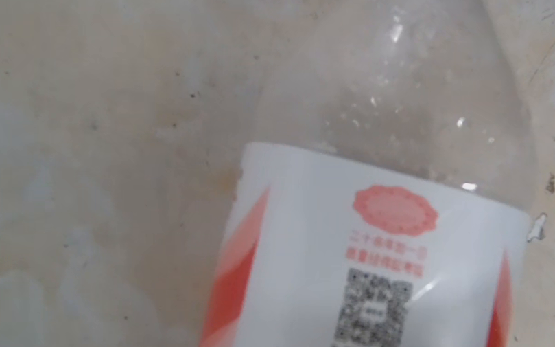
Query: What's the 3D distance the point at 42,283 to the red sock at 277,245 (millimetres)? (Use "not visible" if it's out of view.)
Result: not visible
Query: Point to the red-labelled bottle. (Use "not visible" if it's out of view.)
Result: 373,264
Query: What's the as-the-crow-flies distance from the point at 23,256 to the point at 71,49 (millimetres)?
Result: 54 millimeters
